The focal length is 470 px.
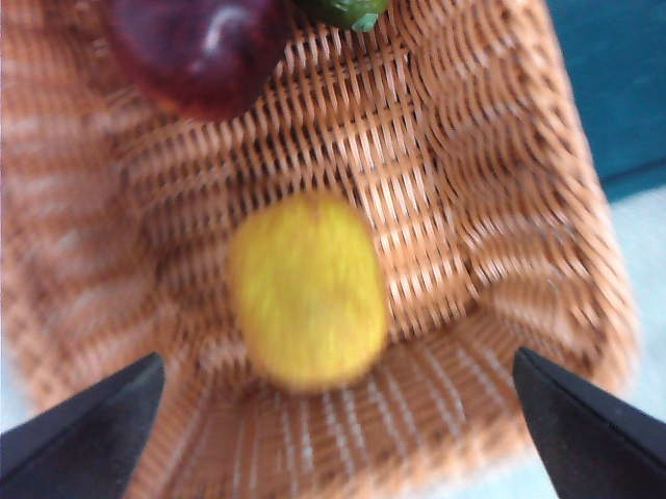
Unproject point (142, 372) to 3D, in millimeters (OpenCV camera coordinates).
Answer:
(-46, 29, 111)

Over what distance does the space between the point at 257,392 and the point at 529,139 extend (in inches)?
6.03

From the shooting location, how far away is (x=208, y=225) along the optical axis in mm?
210

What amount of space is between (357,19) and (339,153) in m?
0.055

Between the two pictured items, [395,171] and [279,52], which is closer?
[279,52]

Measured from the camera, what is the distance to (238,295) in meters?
0.176

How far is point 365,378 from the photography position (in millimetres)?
201

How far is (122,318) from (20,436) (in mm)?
104

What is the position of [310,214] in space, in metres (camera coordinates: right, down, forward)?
(-0.011, -0.012, 0.164)

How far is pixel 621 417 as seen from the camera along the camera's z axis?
8.6cm

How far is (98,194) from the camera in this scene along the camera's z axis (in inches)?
7.40

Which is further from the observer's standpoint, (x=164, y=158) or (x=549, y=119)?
(x=164, y=158)

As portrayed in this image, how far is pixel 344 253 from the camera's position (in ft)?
0.539

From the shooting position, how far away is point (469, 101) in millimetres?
182

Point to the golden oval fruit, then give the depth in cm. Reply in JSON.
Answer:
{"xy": [307, 290], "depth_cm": 16.8}

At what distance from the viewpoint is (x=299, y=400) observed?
0.201m

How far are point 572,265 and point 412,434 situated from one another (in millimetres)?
81

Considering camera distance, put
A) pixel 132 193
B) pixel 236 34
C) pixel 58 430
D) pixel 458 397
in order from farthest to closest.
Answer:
pixel 132 193
pixel 458 397
pixel 236 34
pixel 58 430
